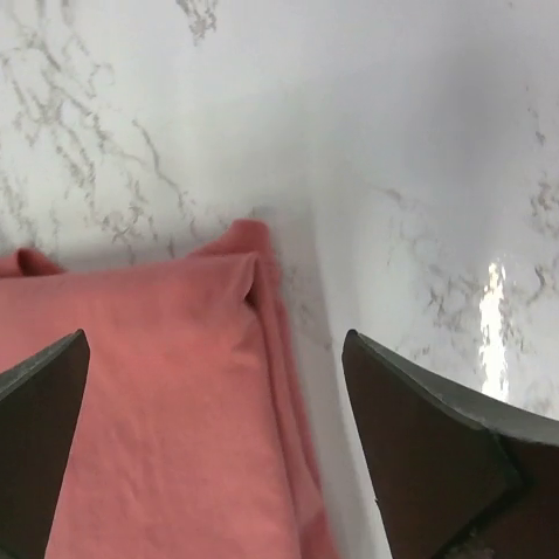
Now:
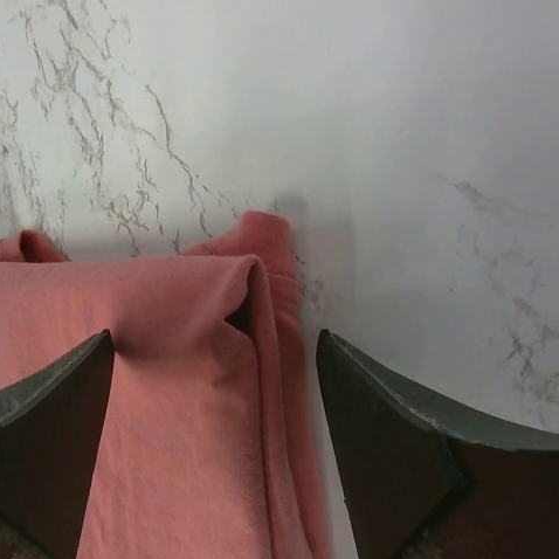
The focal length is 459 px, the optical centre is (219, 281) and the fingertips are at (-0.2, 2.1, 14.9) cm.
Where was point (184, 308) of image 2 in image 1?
[195, 302]
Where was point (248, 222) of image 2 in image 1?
[238, 228]
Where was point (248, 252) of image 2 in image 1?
[244, 250]
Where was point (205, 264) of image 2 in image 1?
[213, 264]
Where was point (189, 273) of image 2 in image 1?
[200, 272]
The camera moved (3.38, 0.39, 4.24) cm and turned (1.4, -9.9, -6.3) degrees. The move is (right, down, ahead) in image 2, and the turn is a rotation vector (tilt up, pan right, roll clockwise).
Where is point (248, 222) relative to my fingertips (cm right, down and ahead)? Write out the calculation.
Match in image 1: (238, 228)
Lens distortion: small
Corrected for the turn = (238, 228) rotated by (-1.4, 9.9, 6.3) degrees = (324, 245)
Parallax in x = 324 - 248 = 76 px
Pixels from centre = 324 - 219 = 105 px
Depth = (focal length * move right - pixels from centre * move ahead) / parallax = (459 * 3.38 - 105 * 4.24) / 76 = (1551.42 - 445.2) / 76 = 1106.22 / 76 = 14.6 cm
Right of the camera = (x - centre x) * depth / focal length = (248 - 219) * 14.6 / 459 = 0.9 cm
Down from the camera = (y - centre y) * depth / focal length = (222 - 281) * 14.6 / 459 = -1.9 cm
From the fingertips = (right, down, depth) - fingertips = (0.9, -1.9, 14.6) - (-0.2, 2.1, 14.9) = (1.1, -4.0, -0.3) cm
Would closing now pinch that exact spot? no
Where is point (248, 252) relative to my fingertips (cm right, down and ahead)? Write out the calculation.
Match in image 1: (244, 250)
Lens distortion: small
Corrected for the turn = (244, 250) rotated by (-1.4, 9.9, 6.3) degrees = (328, 268)
Parallax in x = 328 - 248 = 80 px
Pixels from centre = 328 - 219 = 109 px
Depth = (focal length * move right - pixels from centre * move ahead) / parallax = (459 * 3.38 - 109 * 4.24) / 80 = (1551.42 - 462.16) / 80 = 1089.26 / 80 = 13.6 cm
Right of the camera = (x - centre x) * depth / focal length = (248 - 219) * 13.6 / 459 = 0.9 cm
Down from the camera = (y - centre y) * depth / focal length = (252 - 281) * 13.6 / 459 = -0.9 cm
From the fingertips = (right, down, depth) - fingertips = (0.9, -0.9, 13.6) - (-0.2, 2.1, 14.9) = (1.1, -3.0, -1.3) cm
Would closing now pinch that exact spot? no
